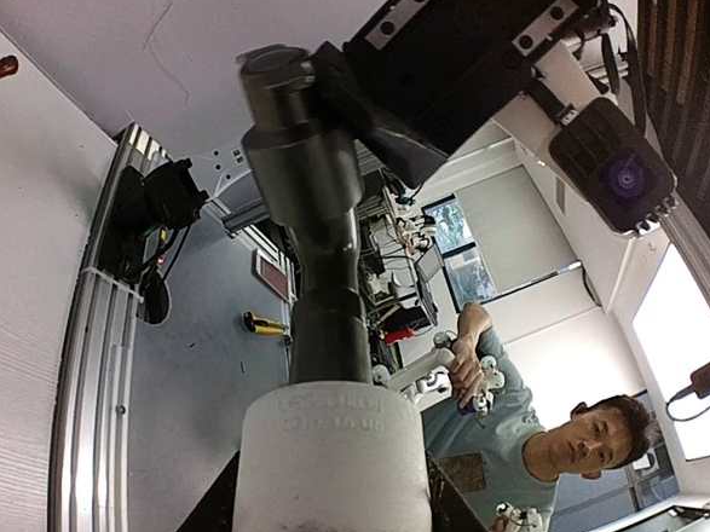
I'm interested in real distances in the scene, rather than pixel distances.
distance between pixel (520, 36) and pixel (429, 241): 308 cm.
distance pixel (229, 25) to pixel (554, 213): 558 cm.
deeper object, pixel (229, 25) vs pixel (554, 213): Pixel (554, 213).
pixel (537, 231) camera distance: 527 cm.
Euclidean pixel (392, 210)–pixel (203, 117): 249 cm.
pixel (392, 210) camera range: 307 cm.
